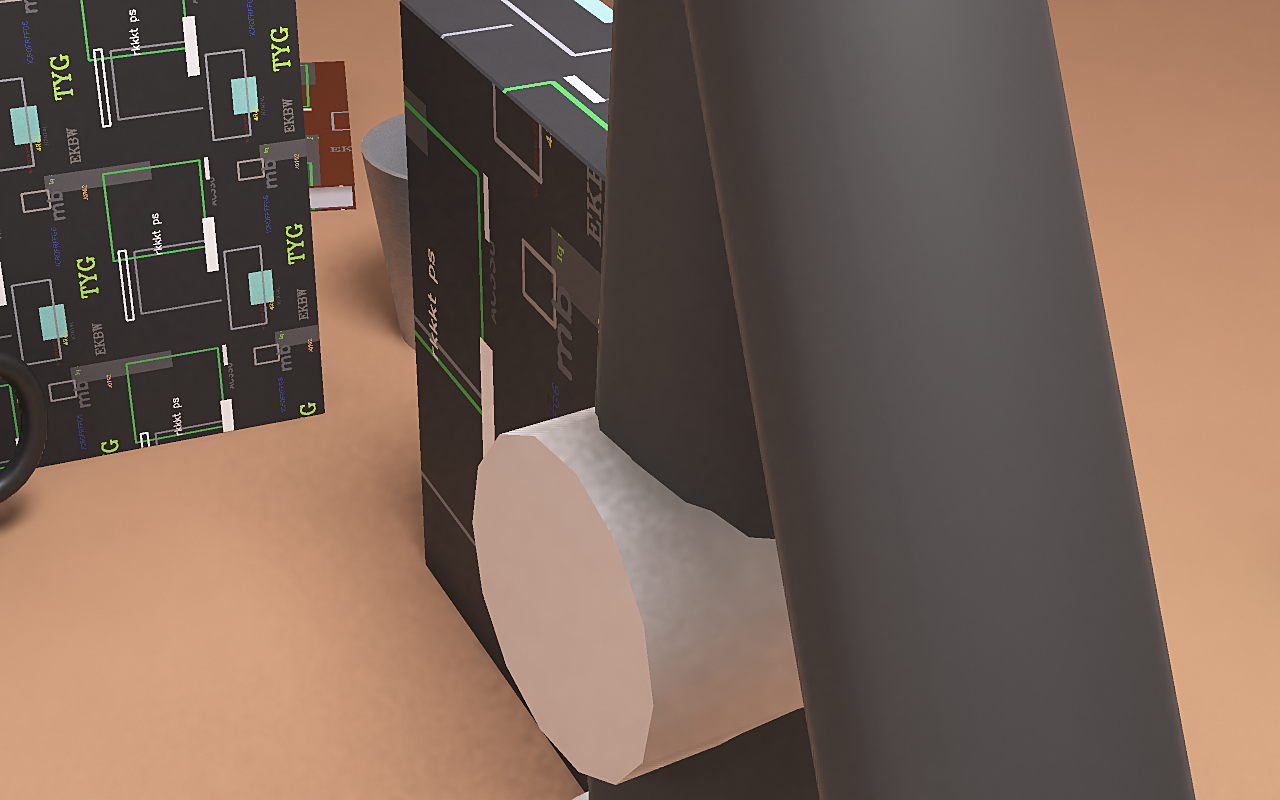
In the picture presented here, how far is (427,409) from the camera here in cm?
75.7

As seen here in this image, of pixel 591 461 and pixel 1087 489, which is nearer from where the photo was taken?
pixel 1087 489

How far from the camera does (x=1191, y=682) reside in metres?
0.745

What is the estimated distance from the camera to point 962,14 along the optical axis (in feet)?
1.257

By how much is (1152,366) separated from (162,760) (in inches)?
18.66

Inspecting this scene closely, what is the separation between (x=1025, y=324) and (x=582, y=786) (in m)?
0.351

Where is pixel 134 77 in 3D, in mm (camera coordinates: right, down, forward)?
(-189, -121, 797)

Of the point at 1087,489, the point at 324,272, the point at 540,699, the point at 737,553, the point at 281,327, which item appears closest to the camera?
the point at 1087,489

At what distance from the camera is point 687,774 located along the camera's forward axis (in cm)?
53.8

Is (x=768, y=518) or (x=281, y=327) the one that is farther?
(x=281, y=327)

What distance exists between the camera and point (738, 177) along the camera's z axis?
1.307 feet

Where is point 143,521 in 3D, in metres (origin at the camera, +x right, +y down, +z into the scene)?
(-0.193, 0.047, 0.825)

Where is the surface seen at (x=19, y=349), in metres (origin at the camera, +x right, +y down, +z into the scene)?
(-0.242, -0.020, 0.830)

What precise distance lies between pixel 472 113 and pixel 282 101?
197 millimetres

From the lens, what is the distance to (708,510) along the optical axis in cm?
49.5

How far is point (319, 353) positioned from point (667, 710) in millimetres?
425

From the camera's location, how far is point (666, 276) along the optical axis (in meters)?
0.467

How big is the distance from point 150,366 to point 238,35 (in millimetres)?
142

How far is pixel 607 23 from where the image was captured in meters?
0.673

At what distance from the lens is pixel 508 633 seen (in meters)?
0.553

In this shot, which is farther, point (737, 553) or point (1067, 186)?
point (737, 553)

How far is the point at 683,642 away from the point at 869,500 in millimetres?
120

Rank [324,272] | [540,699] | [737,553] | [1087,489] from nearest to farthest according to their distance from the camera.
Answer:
[1087,489] → [737,553] → [540,699] → [324,272]
